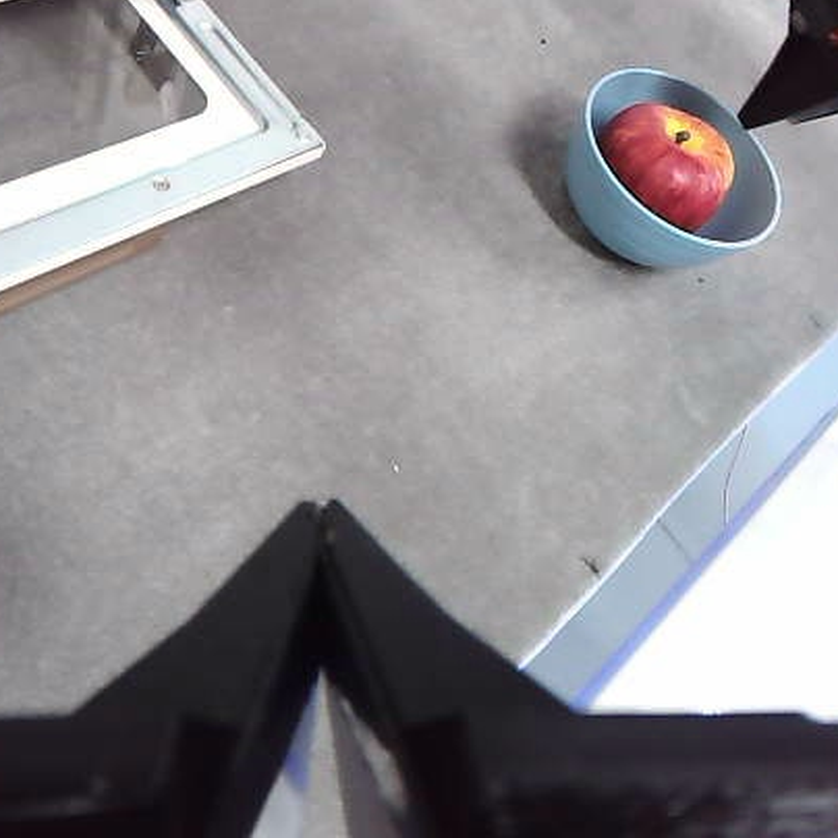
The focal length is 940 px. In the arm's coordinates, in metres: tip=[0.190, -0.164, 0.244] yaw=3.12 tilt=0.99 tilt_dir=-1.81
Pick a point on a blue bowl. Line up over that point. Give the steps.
Blue bowl: pixel (615, 214)
Where the gripper would land: (100, 816)
Offset right in the image ≈ 0.224 m
Offset up in the image ≈ 0.286 m
Image right, in the arm's axes = (cos(yaw), sin(yaw)) = (cos(3.12), sin(3.12)) = (-1.000, 0.022)
Image up, in the arm's axes = (-sin(yaw), cos(yaw)) = (-0.022, -1.000)
Move = offset right × image right + offset up × image up = 0.224 × (-1.000, 0.022) + 0.286 × (-0.022, -1.000) = (-0.230, -0.281) m
Target = tip + move = (0.190, -0.164) + (-0.230, -0.281) = (-0.040, -0.445) m
Distance to move = √((-0.230)² + (-0.281)²) = 0.363 m
Already lined up (within 0.02 m)? 0.363 ≥ 0.02, so no
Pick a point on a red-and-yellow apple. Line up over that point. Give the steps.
Red-and-yellow apple: pixel (668, 160)
Where the gripper would land: (100, 816)
Offset right in the image ≈ 0.247 m
Offset up in the image ≈ 0.311 m
Image right, in the arm's axes = (cos(yaw), sin(yaw)) = (cos(3.12), sin(3.12)) = (-1.000, 0.022)
Image up, in the arm's axes = (-sin(yaw), cos(yaw)) = (-0.022, -1.000)
Move = offset right × image right + offset up × image up = 0.247 × (-1.000, 0.022) + 0.311 × (-0.022, -1.000) = (-0.254, -0.306) m
Target = tip + move = (0.190, -0.164) + (-0.254, -0.306) = (-0.064, -0.470) m
Distance to move = √((-0.254)² + (-0.306)²) = 0.398 m
Already lined up (within 0.02 m)? 0.398 ≥ 0.02, so no
